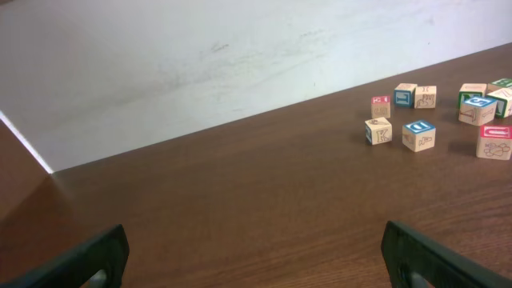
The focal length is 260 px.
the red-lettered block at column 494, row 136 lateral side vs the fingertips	Right.
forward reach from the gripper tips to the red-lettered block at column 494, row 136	21.0cm.
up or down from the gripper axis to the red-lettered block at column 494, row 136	Down.
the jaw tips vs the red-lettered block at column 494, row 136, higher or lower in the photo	Lower.
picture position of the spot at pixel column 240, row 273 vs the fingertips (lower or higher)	Lower.
